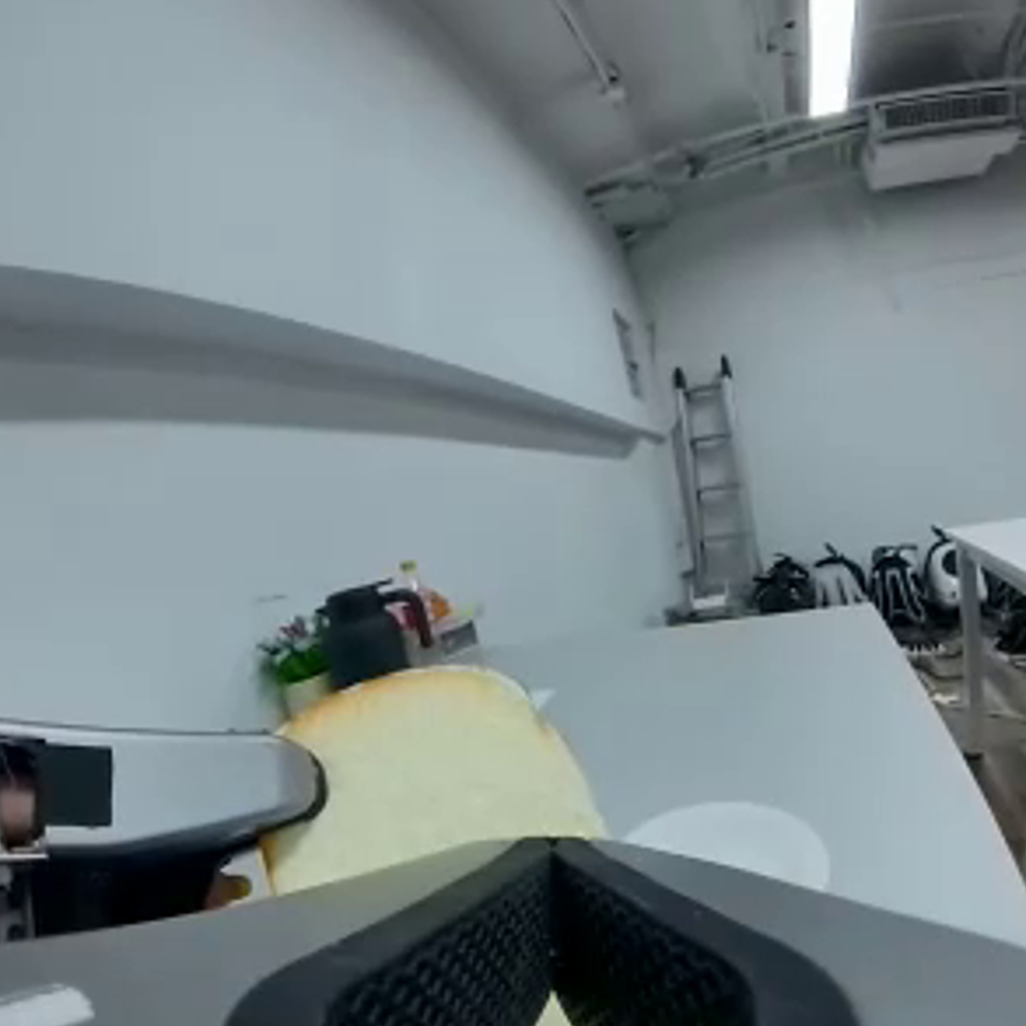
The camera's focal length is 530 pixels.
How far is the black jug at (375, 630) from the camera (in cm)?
88.8
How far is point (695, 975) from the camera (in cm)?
6.6
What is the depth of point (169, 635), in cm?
69.3
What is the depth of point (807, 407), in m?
3.285
